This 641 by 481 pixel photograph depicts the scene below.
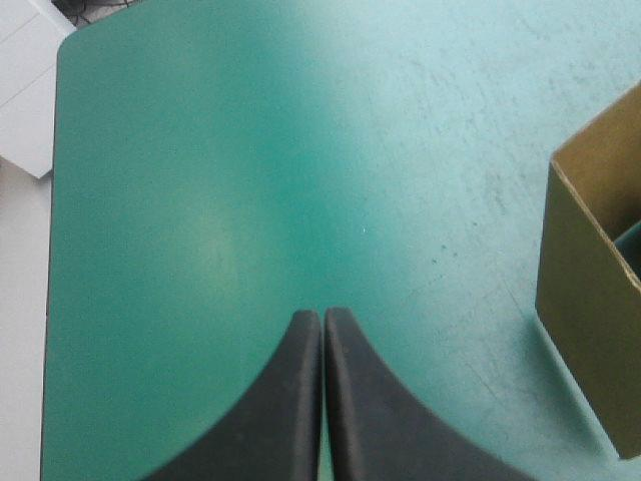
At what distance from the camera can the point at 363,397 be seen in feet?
0.258

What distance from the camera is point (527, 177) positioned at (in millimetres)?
389

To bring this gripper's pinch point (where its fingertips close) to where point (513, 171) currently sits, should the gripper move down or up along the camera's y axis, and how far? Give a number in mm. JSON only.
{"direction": "up", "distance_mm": 66}

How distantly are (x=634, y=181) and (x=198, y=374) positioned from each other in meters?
0.341

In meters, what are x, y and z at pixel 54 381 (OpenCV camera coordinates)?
(-0.232, 0.147, 0.443)

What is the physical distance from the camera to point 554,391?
326 millimetres

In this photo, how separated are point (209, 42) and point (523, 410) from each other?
0.474 metres

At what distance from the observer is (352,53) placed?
0.493 meters

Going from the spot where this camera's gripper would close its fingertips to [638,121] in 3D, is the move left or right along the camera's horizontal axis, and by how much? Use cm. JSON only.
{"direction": "right", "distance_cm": 15.9}

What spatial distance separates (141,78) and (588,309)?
0.507 m

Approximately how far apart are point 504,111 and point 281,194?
203 millimetres

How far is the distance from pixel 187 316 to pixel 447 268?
0.222 meters

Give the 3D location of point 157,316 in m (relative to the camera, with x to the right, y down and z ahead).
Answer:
(-0.140, 0.089, 0.439)

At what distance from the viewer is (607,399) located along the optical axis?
281 millimetres

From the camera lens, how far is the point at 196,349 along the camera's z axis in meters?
0.414

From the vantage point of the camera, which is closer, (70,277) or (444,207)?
(444,207)

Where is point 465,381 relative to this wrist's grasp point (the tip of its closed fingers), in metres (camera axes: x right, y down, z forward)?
(0.101, 0.083, 0.224)

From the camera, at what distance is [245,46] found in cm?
54.2

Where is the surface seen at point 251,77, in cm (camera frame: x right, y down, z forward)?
(-6.8, -14.5, 52.1)

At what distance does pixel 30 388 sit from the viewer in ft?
4.907

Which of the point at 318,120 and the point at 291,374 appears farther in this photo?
the point at 318,120

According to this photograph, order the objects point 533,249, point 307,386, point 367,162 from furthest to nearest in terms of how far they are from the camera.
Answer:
point 367,162 > point 533,249 > point 307,386

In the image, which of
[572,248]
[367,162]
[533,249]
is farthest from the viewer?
[367,162]

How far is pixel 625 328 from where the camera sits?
0.737 ft

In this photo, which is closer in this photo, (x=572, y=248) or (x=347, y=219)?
(x=572, y=248)

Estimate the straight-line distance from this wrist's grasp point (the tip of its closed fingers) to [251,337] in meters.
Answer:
0.297

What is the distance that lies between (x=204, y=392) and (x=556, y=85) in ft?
1.245
